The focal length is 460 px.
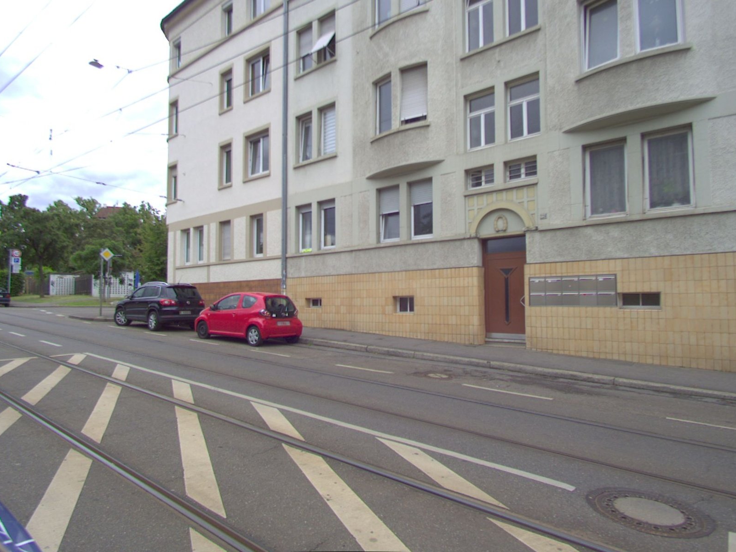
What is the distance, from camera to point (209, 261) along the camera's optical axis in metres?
20.3

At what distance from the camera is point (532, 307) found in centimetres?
1125

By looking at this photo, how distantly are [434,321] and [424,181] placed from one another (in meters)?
4.00

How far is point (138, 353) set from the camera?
10.7 metres

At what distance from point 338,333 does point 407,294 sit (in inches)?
114

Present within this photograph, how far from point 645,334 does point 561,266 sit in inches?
85.0

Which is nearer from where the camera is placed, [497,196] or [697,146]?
[697,146]

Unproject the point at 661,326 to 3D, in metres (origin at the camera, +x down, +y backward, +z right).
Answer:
(1.01, -9.60, 5.97)

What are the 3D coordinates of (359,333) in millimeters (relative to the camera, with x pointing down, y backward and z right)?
(1768, -14566, -299)

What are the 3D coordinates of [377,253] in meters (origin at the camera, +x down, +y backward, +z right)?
(-0.68, -14.31, 0.29)

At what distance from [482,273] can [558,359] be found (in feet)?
9.82

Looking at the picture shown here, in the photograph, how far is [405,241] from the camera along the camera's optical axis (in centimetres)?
1358

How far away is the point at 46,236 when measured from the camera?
39645 millimetres

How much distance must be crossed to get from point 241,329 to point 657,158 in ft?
35.7

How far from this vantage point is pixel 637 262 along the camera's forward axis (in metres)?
9.93

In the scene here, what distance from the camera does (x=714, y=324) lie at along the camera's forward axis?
29.8 ft

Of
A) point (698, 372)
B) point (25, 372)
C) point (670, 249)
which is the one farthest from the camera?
point (670, 249)

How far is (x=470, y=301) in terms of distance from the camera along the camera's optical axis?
482 inches

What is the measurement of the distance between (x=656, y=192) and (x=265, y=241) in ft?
42.3

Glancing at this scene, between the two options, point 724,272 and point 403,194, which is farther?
point 403,194

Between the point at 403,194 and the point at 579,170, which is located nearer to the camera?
the point at 579,170

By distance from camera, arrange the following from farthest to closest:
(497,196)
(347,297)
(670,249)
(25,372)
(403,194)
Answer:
1. (347,297)
2. (403,194)
3. (497,196)
4. (670,249)
5. (25,372)

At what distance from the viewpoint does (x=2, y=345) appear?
11.4 m
